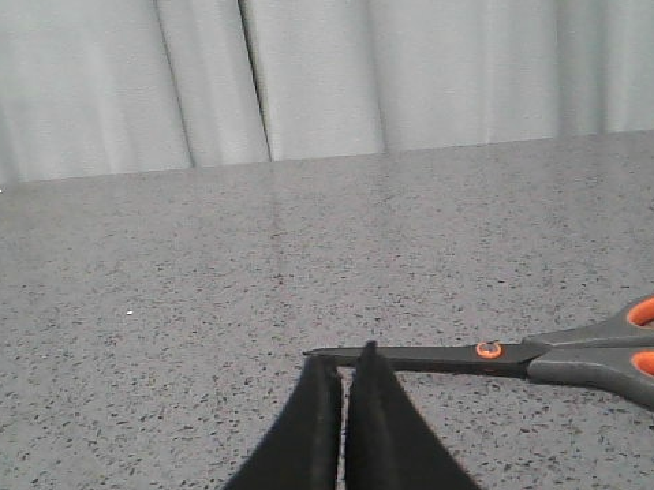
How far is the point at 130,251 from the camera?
45.2 centimetres

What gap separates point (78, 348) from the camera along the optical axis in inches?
13.39

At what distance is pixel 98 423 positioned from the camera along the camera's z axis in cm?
28.2

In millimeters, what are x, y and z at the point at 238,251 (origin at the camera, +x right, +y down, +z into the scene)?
(-57, 4, 433)

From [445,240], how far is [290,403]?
1.083 ft

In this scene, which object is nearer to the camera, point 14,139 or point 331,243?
point 331,243

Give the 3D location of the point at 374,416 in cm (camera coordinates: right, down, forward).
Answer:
(0.6, 2.3, 9.2)

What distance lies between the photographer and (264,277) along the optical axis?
39.3cm

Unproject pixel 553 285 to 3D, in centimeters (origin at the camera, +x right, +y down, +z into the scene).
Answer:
(11.8, 2.1, 34.8)

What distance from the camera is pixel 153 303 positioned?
1.236 ft

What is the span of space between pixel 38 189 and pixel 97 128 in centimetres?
7.3

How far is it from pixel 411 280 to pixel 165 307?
5.29 inches

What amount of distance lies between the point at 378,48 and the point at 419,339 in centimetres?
35.7

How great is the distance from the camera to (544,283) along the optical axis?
13.82 inches

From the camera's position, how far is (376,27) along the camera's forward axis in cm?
59.0

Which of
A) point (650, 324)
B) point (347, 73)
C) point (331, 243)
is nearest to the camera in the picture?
point (650, 324)

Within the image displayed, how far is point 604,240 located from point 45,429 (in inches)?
12.06

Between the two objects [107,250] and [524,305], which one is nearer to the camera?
[524,305]

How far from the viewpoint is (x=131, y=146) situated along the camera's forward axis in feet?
2.013

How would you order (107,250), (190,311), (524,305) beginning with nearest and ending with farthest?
1. (524,305)
2. (190,311)
3. (107,250)

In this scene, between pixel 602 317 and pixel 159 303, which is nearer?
pixel 602 317

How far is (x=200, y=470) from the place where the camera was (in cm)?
25.0

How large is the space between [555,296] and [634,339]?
6.1 cm
